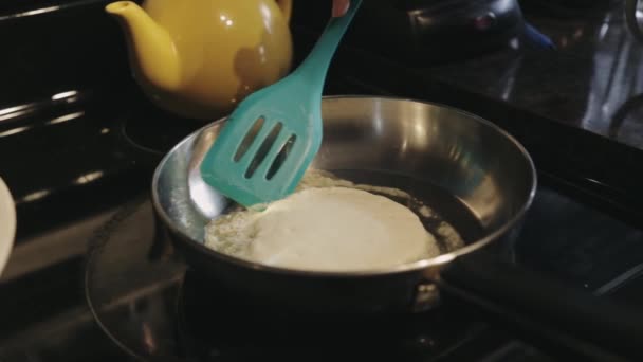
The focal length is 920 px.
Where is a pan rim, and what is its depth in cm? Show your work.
Location: (357, 272)
Opposite edges: (164, 224), (535, 193)
Span in pixels = √((535 − 164)² + (224 − 193)²) = 372 px
Actual span ≈ 21.3 cm
Depth = focal length × actual span / span in pixels = 920 × 21.3 / 372 = 52.7 cm
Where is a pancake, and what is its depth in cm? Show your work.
Location: (326, 233)
Opposite edges: (207, 231), (432, 235)
Span in pixels = √((432 − 207)² + (235 − 231)²) = 225 px
Actual span ≈ 15.5 cm
Depth = focal length × actual span / span in pixels = 920 × 15.5 / 225 = 63.4 cm
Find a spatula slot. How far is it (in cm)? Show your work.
Location: (263, 149)
Opposite edges: (246, 178), (280, 122)
Span in pixels = √((280 − 246)² + (178 − 122)²) = 66 px
Actual span ≈ 5.1 cm
Depth = focal length × actual span / span in pixels = 920 × 5.1 / 66 = 71.1 cm
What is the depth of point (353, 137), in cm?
75.3
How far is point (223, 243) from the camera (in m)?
0.64
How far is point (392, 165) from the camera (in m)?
0.74
